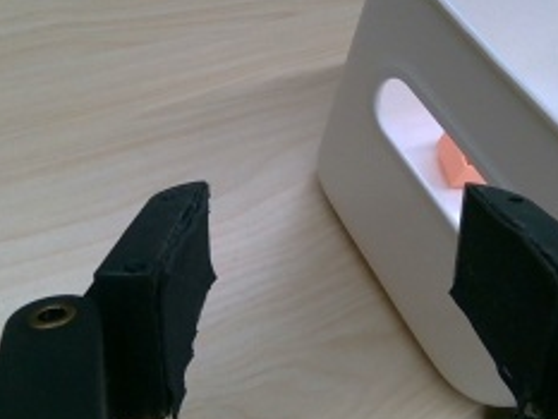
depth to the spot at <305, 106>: 33.3cm
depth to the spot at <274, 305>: 25.5cm
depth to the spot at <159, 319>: 7.6cm
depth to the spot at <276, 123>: 32.1cm
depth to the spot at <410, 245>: 22.2cm
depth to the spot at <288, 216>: 28.4cm
